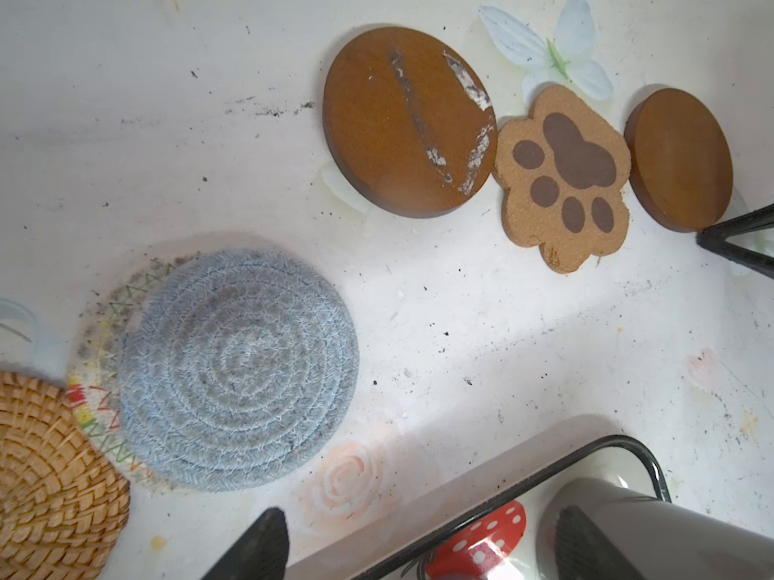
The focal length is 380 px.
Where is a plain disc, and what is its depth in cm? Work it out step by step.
Location: (679, 159)
Edges: (669, 88), (689, 232)
Size in pixels = √((689 - 669)² + (232 - 88)²) = 145 px
Real size ≈ 11.3 cm
Distance from the camera = focal length · real size / size in pixels = 380 · 11.3 / 145 = 29.6 cm
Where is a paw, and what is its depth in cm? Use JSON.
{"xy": [563, 177], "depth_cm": 26.8}
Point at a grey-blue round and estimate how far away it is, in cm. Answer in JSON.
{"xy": [240, 370], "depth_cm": 18.2}
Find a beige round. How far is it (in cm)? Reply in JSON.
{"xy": [93, 346], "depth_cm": 16.5}
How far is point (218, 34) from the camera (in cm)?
20.8
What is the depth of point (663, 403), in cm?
28.5
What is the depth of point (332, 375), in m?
0.196
